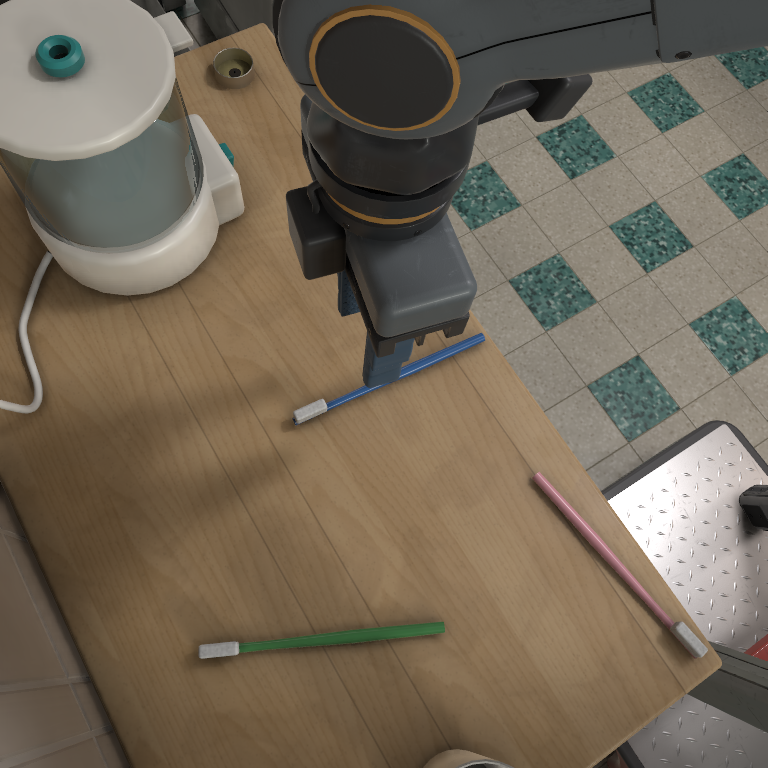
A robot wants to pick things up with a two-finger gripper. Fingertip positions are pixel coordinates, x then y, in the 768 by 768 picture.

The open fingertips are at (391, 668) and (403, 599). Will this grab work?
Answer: Yes

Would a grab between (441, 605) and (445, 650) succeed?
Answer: No

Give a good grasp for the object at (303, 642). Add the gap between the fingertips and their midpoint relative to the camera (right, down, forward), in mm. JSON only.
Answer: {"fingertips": [[341, 615], [344, 660]], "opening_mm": 31, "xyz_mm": [-30, 184, 513]}

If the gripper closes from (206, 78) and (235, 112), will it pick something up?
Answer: No

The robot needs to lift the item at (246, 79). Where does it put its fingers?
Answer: [[233, 71], [238, 97]]

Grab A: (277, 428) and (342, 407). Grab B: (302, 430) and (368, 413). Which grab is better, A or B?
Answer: A

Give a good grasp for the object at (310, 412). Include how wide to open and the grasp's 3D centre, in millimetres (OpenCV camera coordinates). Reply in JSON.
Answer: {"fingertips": [[301, 398], [318, 432]], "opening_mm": 32, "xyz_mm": [-60, 25, 569]}

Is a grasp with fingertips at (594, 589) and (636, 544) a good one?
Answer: Yes

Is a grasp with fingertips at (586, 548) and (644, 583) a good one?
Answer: No

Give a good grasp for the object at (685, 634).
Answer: [[598, 574], [624, 549]]

